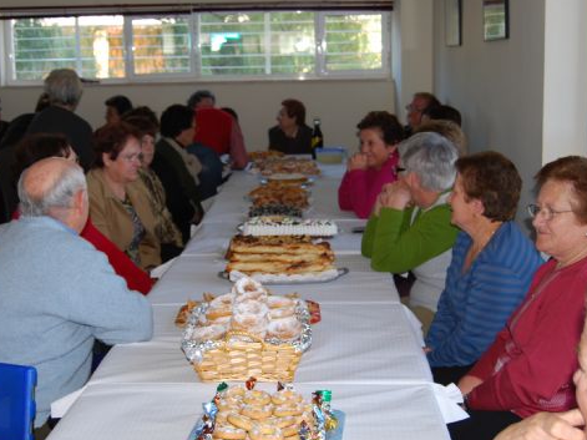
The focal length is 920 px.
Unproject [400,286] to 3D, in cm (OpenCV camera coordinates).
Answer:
(46, 29, 399)

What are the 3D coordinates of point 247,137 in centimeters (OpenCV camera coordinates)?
(-47, -84, 935)

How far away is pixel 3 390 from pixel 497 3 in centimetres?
402

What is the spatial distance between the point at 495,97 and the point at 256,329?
382cm

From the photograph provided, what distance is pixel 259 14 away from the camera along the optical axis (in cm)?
933

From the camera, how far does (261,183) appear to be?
5872mm

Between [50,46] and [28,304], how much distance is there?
300 inches

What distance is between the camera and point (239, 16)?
30.6ft

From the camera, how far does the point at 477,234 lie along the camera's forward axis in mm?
2956

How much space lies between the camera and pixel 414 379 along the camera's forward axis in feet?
7.10

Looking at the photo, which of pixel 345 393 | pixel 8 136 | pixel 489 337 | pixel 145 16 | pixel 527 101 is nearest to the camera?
pixel 345 393

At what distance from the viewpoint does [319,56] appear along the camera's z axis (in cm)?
942

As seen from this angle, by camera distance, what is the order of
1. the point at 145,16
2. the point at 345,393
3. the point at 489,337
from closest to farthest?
the point at 345,393 → the point at 489,337 → the point at 145,16

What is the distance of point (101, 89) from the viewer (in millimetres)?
9322

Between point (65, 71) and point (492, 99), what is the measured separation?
2582 millimetres

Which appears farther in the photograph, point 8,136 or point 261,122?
point 261,122

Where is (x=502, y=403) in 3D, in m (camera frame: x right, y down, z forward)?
(0.55, 0.48, 2.45)

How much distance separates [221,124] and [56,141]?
3.78 meters

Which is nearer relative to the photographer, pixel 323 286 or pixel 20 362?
pixel 20 362

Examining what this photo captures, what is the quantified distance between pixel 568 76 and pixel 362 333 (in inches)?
84.3

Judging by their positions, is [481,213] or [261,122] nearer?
[481,213]

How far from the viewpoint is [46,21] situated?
368 inches

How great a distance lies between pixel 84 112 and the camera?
9.32 m
